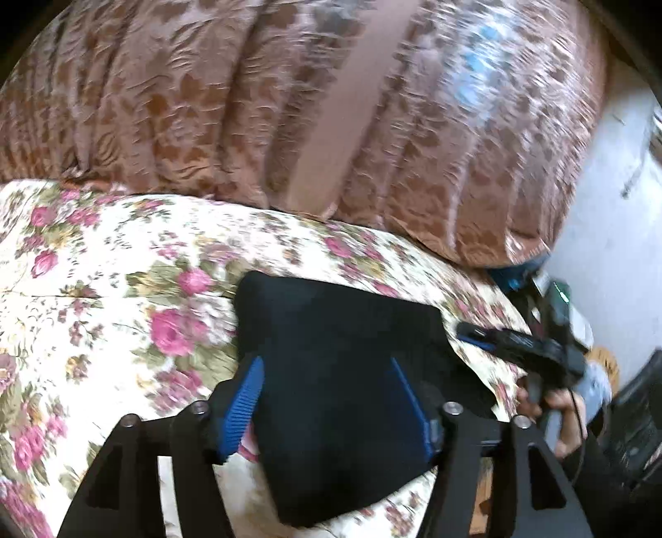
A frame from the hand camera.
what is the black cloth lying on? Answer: it's lying on a white fabric with a pink floral print.
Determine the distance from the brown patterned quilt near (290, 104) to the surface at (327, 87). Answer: 9.2 cm
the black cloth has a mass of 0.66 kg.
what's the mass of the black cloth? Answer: the black cloth has a mass of 0.66 kg.
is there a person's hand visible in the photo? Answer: yes, a hand is visible on the right side.
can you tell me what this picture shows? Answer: a gripper reaches toward a folded black cloth on floral fabric, with shiny brown patterned fabric behind it and a person's hand holding a black device on the right.
